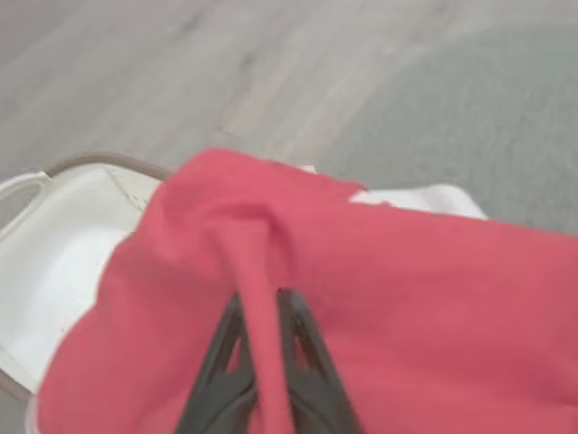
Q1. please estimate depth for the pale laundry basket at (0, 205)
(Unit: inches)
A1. 21.1 in from the camera.

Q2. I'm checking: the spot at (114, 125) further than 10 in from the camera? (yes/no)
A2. yes

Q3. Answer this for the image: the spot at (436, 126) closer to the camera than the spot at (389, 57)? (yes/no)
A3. yes

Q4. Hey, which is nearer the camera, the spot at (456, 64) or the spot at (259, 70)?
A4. The spot at (456, 64), it seems.

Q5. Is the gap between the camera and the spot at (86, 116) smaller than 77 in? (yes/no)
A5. yes

